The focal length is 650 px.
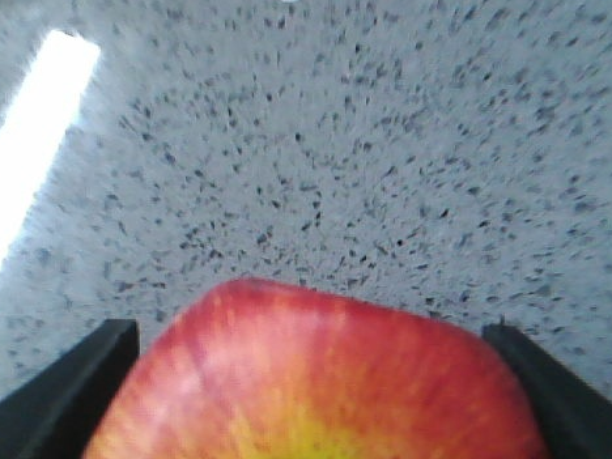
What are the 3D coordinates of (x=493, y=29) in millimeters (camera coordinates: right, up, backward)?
(53, 56, -179)

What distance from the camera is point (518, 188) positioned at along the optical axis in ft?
0.566

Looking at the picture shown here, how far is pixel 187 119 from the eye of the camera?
0.573ft

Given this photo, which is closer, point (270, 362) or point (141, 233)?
point (270, 362)

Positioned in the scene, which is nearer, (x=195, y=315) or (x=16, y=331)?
(x=195, y=315)

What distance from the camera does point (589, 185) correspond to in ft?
0.568

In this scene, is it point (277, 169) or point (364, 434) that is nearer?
point (364, 434)

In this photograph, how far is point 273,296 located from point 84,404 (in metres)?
0.030

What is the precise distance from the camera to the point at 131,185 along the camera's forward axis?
0.563ft

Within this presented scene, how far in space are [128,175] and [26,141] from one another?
2.9cm

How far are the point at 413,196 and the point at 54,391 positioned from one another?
0.354 feet

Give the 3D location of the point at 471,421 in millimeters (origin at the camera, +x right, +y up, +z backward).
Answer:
(22, -25, -85)

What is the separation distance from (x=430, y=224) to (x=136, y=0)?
0.336 feet

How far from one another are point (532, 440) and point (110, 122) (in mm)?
132

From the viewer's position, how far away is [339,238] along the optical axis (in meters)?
0.170

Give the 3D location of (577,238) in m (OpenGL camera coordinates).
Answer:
(0.072, -0.002, -0.171)

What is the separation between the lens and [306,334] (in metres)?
0.088

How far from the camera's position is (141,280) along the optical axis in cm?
16.8

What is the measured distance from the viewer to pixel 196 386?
0.282 feet

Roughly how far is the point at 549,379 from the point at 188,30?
133 millimetres

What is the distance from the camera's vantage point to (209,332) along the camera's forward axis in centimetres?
8.9
